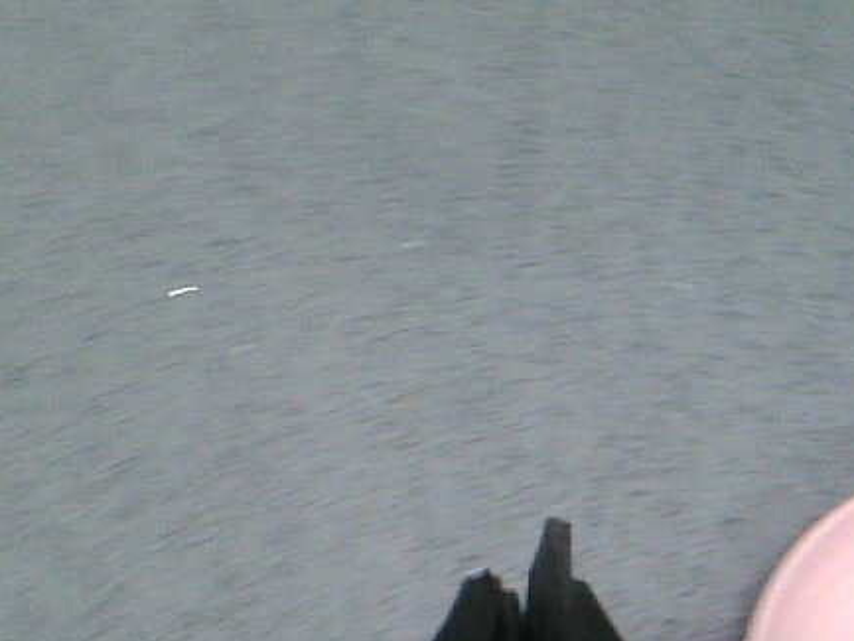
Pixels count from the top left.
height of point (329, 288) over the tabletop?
0.0 cm

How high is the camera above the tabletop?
30.9 cm

